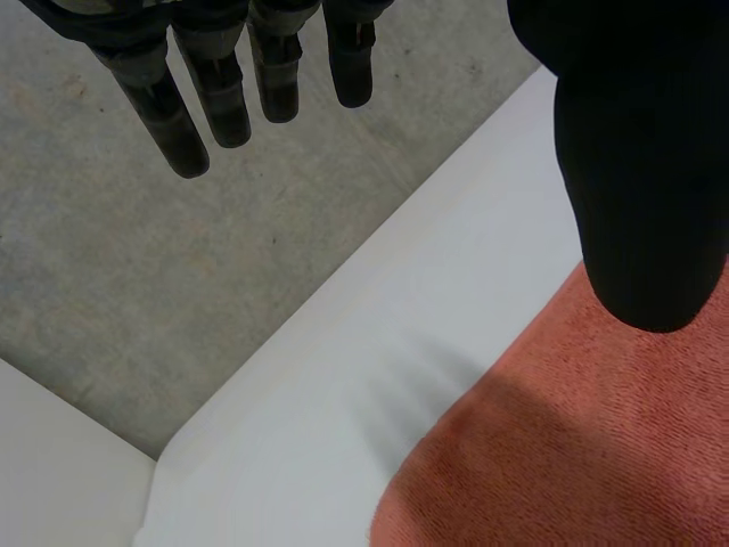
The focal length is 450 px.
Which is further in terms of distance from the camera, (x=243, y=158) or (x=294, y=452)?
(x=243, y=158)

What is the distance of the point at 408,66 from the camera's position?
68.3 cm

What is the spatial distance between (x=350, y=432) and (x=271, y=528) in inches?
3.65

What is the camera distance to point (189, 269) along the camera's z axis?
637mm

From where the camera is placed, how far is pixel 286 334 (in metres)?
0.648

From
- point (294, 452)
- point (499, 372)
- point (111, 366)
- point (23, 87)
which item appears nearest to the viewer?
point (499, 372)

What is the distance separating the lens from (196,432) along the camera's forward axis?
2.004ft

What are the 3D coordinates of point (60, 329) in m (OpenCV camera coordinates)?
(-0.412, 0.071, 0.600)

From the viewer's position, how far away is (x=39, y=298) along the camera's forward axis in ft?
1.918

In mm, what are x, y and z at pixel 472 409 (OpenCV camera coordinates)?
(70, 87, 295)

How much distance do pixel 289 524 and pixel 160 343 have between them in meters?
0.403

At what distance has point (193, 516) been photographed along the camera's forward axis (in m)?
0.441

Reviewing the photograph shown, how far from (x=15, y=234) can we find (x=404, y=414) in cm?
55.0

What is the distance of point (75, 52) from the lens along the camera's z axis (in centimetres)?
54.8

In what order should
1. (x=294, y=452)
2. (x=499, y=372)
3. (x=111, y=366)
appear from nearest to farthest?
1. (x=499, y=372)
2. (x=294, y=452)
3. (x=111, y=366)

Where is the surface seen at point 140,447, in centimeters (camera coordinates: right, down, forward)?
(-33.2, 25.1, 65.5)

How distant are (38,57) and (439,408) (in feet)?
2.021

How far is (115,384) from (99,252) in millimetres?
191

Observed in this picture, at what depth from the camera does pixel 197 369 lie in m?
0.666

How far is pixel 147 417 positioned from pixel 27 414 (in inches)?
6.20

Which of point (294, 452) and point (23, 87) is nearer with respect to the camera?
point (294, 452)

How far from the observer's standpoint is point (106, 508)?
500 millimetres
